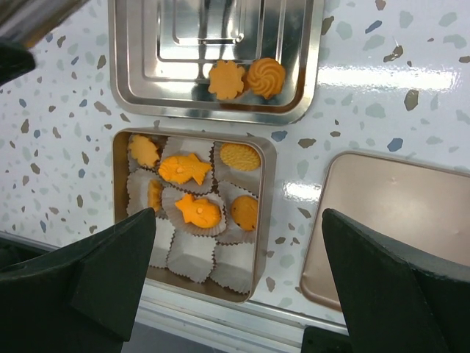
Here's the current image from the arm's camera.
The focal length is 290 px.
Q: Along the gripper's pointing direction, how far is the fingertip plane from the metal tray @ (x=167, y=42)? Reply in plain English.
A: Estimated 10.7 inches.
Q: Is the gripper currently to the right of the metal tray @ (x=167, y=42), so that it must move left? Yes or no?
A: Yes.
